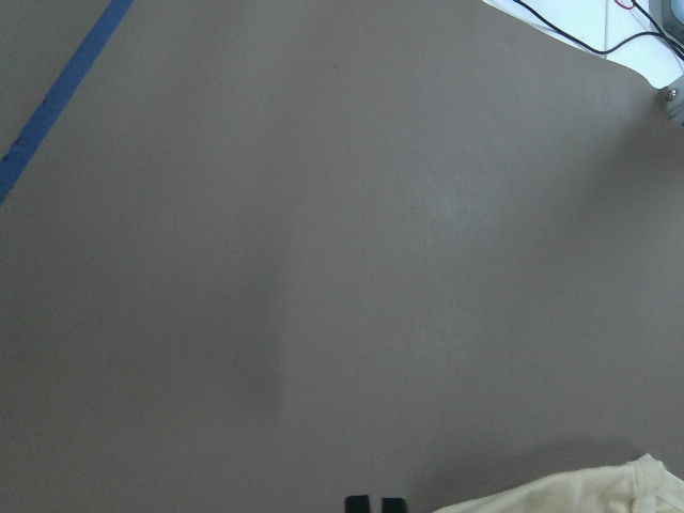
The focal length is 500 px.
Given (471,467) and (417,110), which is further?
(417,110)

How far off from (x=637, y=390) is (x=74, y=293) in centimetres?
30.0

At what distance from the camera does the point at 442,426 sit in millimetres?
242

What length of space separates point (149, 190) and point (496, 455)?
21.3 cm

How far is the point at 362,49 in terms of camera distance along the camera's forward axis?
1.025 ft

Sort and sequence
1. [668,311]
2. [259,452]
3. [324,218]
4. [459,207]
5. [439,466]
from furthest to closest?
[668,311] → [459,207] → [324,218] → [439,466] → [259,452]

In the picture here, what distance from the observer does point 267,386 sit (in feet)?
0.73

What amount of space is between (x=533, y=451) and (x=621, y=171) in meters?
0.21

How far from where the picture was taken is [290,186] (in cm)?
26.3

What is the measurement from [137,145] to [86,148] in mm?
23

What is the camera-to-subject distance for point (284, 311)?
0.781 feet

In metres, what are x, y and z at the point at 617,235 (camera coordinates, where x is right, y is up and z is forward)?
(0.179, 0.016, 0.324)

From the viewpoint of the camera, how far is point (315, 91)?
29.0 cm

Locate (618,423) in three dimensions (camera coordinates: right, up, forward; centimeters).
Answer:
(15.2, -9.1, 27.4)

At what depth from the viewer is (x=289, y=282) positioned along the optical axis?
0.24 metres

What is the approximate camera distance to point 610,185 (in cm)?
33.9

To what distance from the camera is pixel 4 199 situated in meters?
0.22

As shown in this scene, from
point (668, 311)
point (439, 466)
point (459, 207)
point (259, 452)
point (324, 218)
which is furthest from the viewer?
point (668, 311)

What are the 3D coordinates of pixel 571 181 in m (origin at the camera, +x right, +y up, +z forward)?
(0.151, 0.052, 0.329)

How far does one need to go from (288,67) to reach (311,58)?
1.8 cm

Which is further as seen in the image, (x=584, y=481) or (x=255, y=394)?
(x=584, y=481)

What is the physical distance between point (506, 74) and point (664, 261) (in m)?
0.17

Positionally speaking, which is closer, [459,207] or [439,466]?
[439,466]
